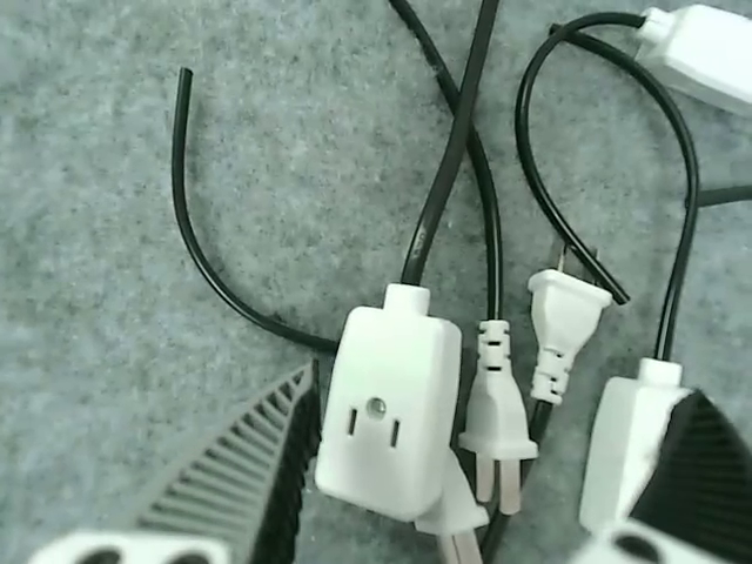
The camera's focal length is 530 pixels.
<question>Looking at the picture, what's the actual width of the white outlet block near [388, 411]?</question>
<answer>Looks like 30 mm.</answer>
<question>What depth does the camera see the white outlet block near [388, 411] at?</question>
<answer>Around 120 mm.</answer>
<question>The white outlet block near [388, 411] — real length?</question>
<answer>I'd put the white outlet block near [388, 411] at 51 mm.</answer>
